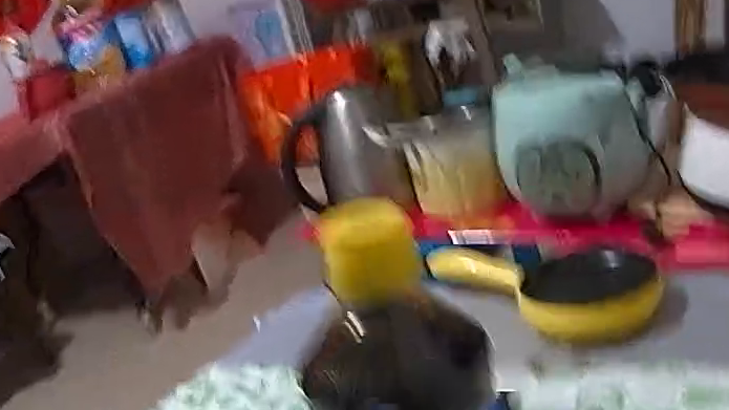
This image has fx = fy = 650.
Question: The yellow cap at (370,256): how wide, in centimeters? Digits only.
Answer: 3.3

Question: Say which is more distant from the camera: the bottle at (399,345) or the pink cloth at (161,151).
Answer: pink cloth

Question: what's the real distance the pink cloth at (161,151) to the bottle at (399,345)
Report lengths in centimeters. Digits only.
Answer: 176.0

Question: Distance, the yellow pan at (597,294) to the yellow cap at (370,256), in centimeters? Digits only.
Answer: 44.1

